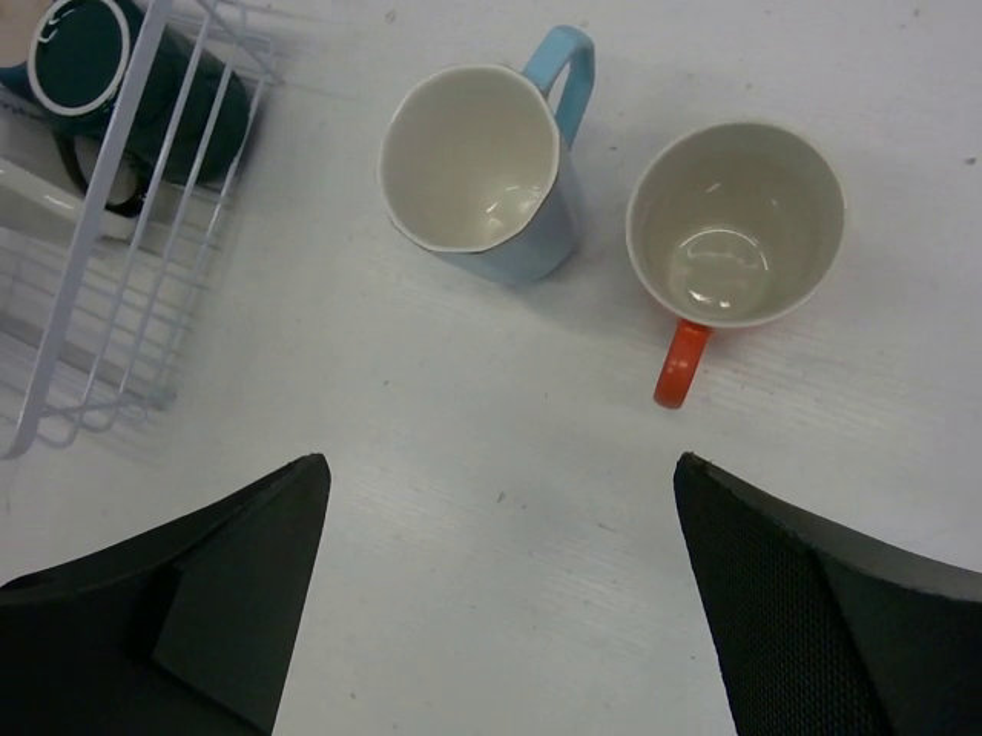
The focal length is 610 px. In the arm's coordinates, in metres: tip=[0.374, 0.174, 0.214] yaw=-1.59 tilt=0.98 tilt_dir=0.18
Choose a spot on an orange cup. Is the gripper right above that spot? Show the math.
Orange cup: at (738, 207)
Spot straight below the gripper: (603, 435)
Offset right in the picture ≈ 0.072 m
Offset up in the picture ≈ 0.109 m
Picture right, in the arm's axes = (cos(yaw), sin(yaw)) = (cos(-1.59), sin(-1.59)) = (-0.019, -1.000)
Picture up, in the arm's axes = (-sin(yaw), cos(yaw)) = (1.000, -0.019)
Move = offset right × picture right + offset up × picture up = 0.072 × (-0.019, -1.000) + 0.109 × (1.000, -0.019) = (0.108, -0.074) m
Target = tip + move = (0.374, 0.174) + (0.108, -0.074) = (0.482, 0.100) m
Length of the move = √(0.108² + (-0.074)²) = 0.131 m
Lined up (within 0.02 m)? 0.131 ≥ 0.02, so no
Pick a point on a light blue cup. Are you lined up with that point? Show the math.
Light blue cup: at (476, 169)
Spot straight below the gripper: (603, 435)
Offset right in the picture ≈ -0.054 m
Offset up in the picture ≈ 0.134 m
Picture right, in the arm's axes = (cos(yaw), sin(yaw)) = (cos(-1.59), sin(-1.59)) = (-0.019, -1.000)
Picture up, in the arm's axes = (-sin(yaw), cos(yaw)) = (1.000, -0.019)
Move = offset right × picture right + offset up × picture up = -0.054 × (-0.019, -1.000) + 0.134 × (1.000, -0.019) = (0.135, 0.051) m
Target = tip + move = (0.374, 0.174) + (0.135, 0.051) = (0.509, 0.225) m
Length of the move = √(0.135² + 0.051²) = 0.144 m
Lined up (within 0.02 m)? 0.144 ≥ 0.02, so no
